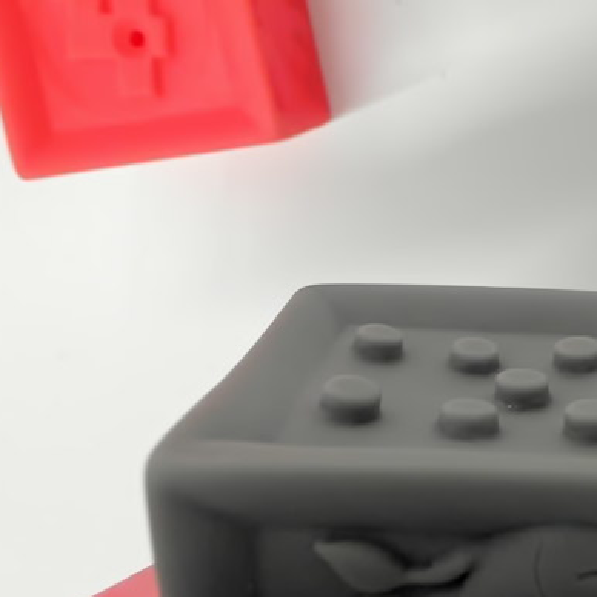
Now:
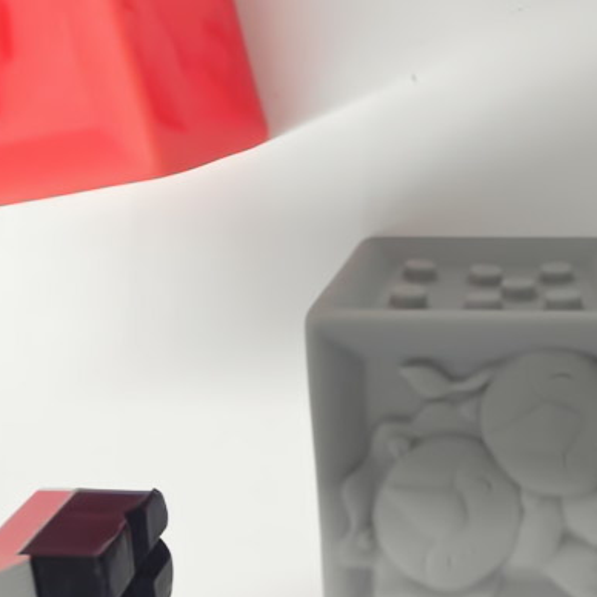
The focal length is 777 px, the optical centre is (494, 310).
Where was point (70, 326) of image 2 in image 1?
[169, 264]
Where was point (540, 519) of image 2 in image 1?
hidden
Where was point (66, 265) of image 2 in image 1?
[170, 216]
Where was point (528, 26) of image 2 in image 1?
[528, 39]
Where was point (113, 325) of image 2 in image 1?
[203, 263]
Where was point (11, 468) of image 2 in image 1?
[117, 377]
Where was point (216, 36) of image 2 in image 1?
[299, 42]
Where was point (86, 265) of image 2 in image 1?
[185, 216]
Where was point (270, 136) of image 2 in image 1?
[330, 118]
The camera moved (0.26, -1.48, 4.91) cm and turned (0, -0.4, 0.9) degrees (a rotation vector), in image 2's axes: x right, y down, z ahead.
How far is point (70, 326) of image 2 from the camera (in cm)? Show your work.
Match in image 1: (169, 264)
Lens distortion: small
Without the rotation = (169, 264) rotated by (0, 0.4, -0.9) degrees = (175, 269)
Shift in x = 175 - 70 = 105 px
Pixels from centre = 175 - 494 = -319 px
Depth = (focal length * move right - pixels from centre * move ahead) / shift = (777 * 0.26 - (-319) * 4.91) / 105 = (202.02 - (-1566.29)) / 105 = 1768.31 / 105 = 16.8 cm
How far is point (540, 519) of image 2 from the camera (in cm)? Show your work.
Match in image 1: hidden, so can't triangulate
Estimated depth ~ 12.4 cm
